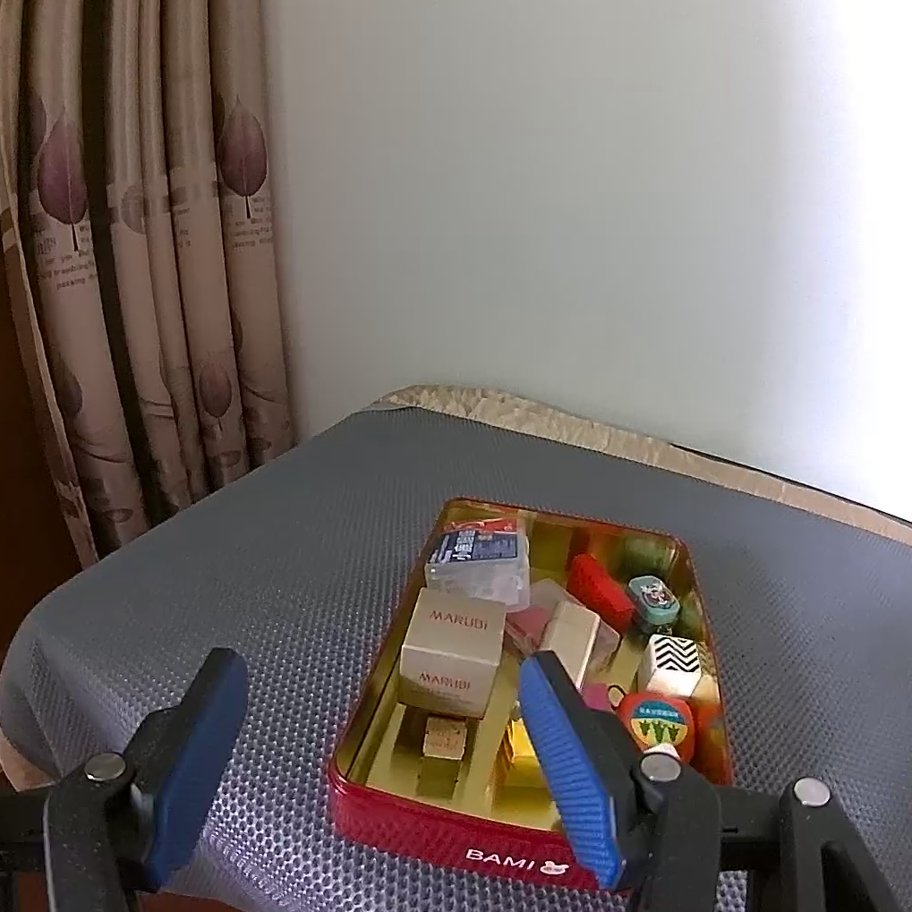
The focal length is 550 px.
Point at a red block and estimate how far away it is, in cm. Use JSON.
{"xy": [601, 585], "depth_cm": 35.3}
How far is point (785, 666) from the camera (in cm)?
30.8
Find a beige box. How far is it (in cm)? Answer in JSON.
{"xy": [448, 653], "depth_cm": 25.2}
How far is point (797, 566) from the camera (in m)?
0.412
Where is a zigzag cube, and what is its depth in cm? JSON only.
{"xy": [674, 660], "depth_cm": 28.5}
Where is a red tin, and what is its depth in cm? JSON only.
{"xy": [481, 843], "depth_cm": 19.6}
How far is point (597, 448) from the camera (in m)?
0.630
